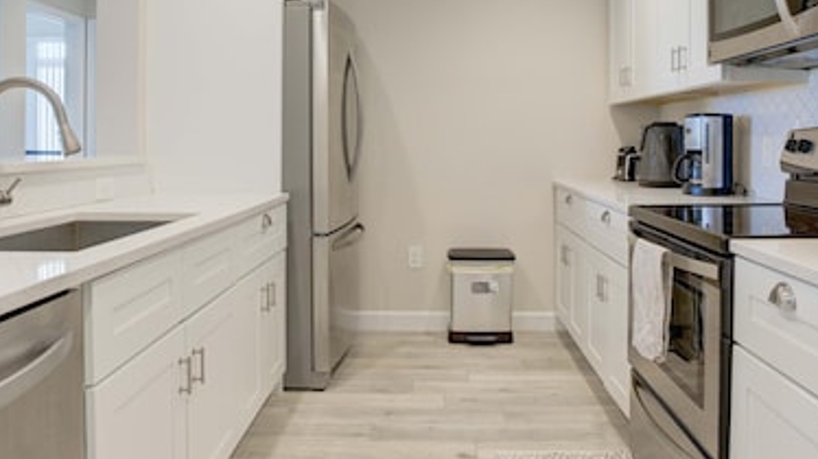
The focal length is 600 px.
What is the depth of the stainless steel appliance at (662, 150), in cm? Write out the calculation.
Endpoints: (664, 121), (655, 187)
Real size ≈ 33.2 cm
Size in pixels = √((664 − 655)² + (187 − 121)²) = 67 px
Distance from the camera = focal length × real size / size in pixels = 600 × 33.2 / 67 = 297.3 cm
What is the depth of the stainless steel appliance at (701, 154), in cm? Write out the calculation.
Endpoints: (704, 113), (704, 195)
Real size ≈ 35.0 cm
Size in pixels = 195 − 113 = 82 px
Distance from the camera = focal length × real size / size in pixels = 600 × 35.0 / 82 = 256.1 cm
